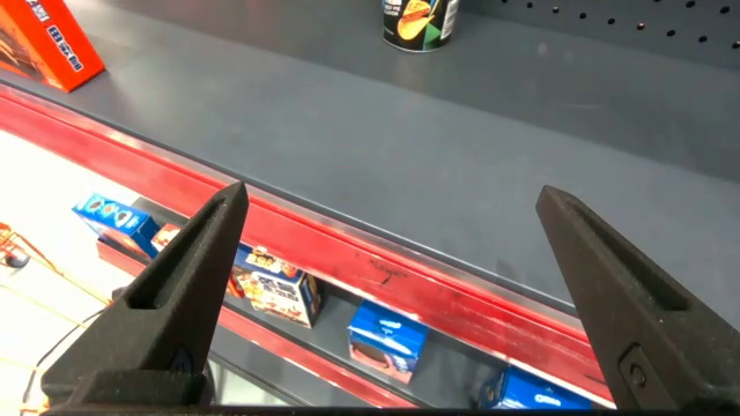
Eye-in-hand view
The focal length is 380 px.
* **sensor-to-shelf at (464, 150) distance:** 0.311 m
* **more distant: the surface at (427, 272) or the surface at (433, 78):** the surface at (433, 78)
* **the surface at (333, 182) depth:** 0.290 m
* **3D distance between the surface at (433, 78) and the shelf at (464, 150):** 0.095 m
* **nearer of the surface at (150, 366) and the surface at (523, 31):** the surface at (150, 366)
* **range to the surface at (391, 333):** 0.441 m
* **camera depth of the surface at (416, 91):** 0.351 m
